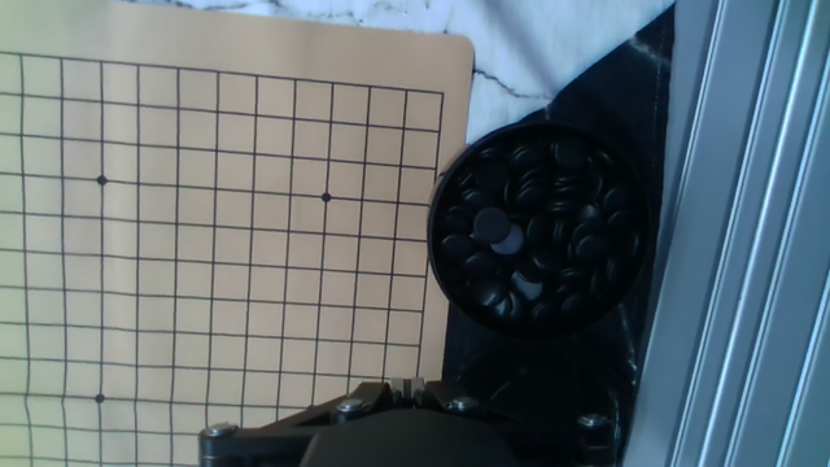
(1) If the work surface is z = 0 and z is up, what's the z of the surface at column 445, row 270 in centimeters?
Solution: roughly 3.9 cm
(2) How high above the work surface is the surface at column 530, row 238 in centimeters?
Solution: roughly 3.9 cm
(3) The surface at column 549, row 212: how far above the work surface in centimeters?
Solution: roughly 3.9 cm
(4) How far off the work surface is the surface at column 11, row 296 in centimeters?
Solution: roughly 0.0 cm
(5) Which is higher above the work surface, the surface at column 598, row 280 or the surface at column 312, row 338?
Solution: the surface at column 598, row 280
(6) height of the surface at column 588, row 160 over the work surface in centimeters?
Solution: roughly 3.8 cm
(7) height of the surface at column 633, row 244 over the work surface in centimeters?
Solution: roughly 4.2 cm
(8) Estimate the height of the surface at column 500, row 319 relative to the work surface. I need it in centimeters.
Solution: roughly 3.7 cm
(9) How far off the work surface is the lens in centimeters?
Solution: roughly 36.7 cm
